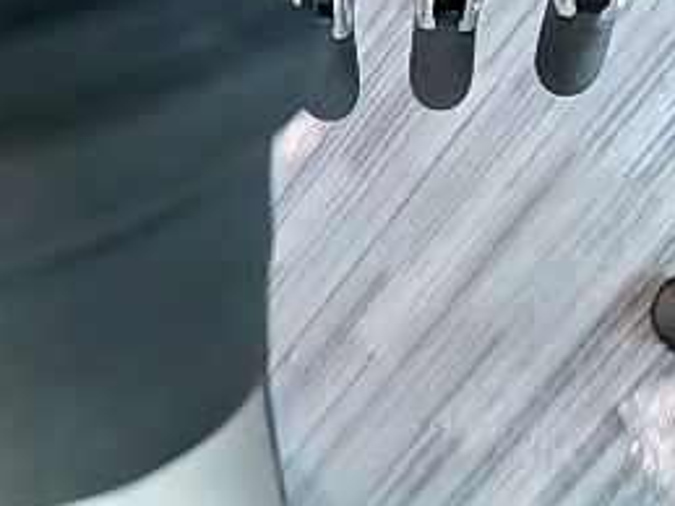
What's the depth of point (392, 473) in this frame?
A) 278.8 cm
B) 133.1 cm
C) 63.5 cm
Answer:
C
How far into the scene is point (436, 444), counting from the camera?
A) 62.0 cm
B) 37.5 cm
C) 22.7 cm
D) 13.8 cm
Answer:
A
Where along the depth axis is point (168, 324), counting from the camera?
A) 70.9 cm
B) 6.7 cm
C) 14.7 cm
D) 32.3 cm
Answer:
B
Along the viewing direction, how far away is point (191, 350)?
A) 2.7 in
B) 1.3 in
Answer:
A
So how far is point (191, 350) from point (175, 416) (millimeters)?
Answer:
6 mm.
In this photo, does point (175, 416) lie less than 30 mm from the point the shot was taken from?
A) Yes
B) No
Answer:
B
